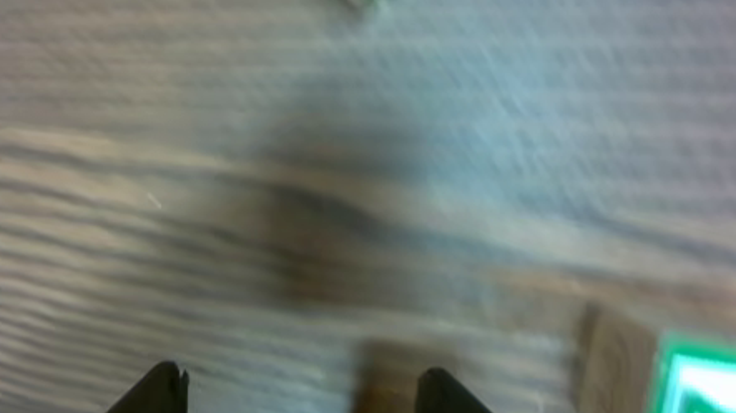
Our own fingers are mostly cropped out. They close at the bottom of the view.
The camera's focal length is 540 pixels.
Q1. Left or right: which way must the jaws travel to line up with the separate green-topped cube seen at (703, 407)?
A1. right

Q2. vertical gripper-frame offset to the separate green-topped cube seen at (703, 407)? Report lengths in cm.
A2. down 0.5 cm

